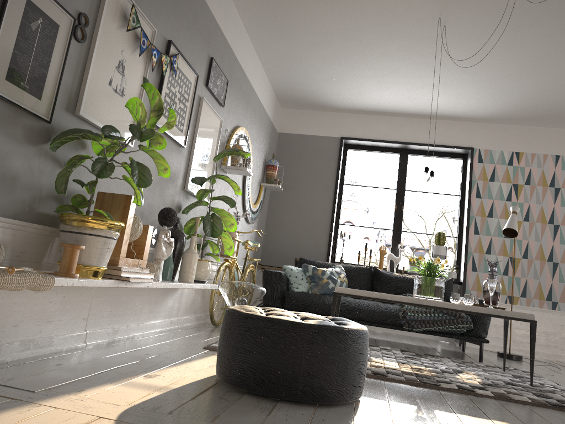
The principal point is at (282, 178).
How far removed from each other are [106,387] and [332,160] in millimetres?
5414

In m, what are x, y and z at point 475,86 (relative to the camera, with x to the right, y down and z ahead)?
(2.25, -1.08, 5.70)

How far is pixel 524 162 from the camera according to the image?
259 inches

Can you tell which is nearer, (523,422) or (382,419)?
(382,419)

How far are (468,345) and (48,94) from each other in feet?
19.0

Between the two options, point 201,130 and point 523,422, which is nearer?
point 523,422

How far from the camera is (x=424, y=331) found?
4.75m

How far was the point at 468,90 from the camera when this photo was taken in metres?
5.83

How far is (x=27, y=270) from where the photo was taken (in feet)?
6.11

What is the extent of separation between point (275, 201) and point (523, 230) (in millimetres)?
3345

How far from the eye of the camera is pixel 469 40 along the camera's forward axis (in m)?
4.72

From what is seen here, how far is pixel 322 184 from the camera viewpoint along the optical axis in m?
6.98

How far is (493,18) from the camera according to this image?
4319mm

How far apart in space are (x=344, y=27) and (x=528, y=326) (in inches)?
172

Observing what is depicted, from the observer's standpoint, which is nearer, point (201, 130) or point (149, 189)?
point (149, 189)

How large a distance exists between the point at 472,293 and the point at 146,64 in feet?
16.9

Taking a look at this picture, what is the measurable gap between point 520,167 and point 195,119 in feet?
15.4

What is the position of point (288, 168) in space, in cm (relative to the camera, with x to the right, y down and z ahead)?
(8, -14, 711)

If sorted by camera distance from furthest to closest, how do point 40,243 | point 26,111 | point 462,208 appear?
point 462,208
point 40,243
point 26,111

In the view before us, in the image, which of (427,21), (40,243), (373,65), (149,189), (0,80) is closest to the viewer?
(0,80)

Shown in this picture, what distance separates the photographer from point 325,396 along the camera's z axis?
2.07m

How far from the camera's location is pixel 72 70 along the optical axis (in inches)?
93.7

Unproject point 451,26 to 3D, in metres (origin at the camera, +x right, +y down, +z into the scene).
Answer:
(1.57, -1.41, 4.53)
